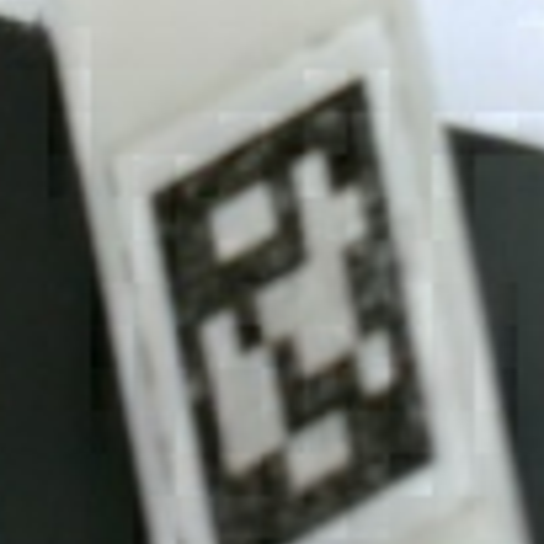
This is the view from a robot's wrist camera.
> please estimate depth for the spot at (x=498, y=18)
About 10.2 cm
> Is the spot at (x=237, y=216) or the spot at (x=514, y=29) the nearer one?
The spot at (x=237, y=216)
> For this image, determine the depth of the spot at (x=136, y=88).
About 7.5 cm
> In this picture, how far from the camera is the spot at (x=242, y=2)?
About 7.5 cm
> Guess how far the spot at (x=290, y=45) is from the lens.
About 7.5 cm
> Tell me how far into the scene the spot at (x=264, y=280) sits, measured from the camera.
About 7.4 cm
